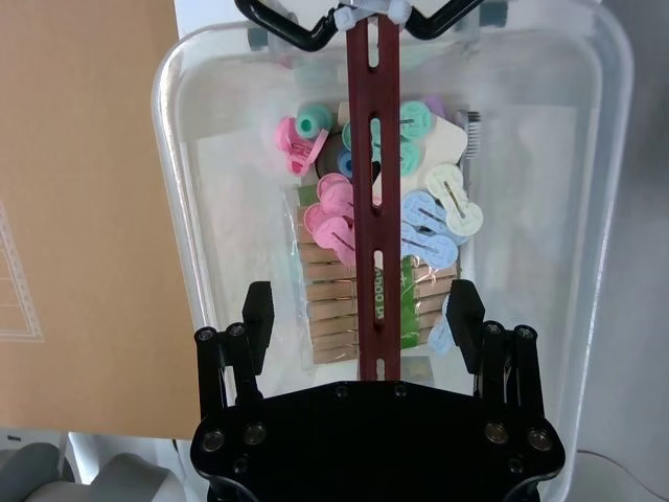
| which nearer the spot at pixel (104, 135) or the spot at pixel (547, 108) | spot at pixel (547, 108) |
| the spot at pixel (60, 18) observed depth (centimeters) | 34.8 |
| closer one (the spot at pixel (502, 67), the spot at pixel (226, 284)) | spot at pixel (502, 67) |
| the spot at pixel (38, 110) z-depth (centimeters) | 37.8 |
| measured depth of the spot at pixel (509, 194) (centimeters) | 31.5 |
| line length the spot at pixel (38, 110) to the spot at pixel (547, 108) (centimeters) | 43.7 |
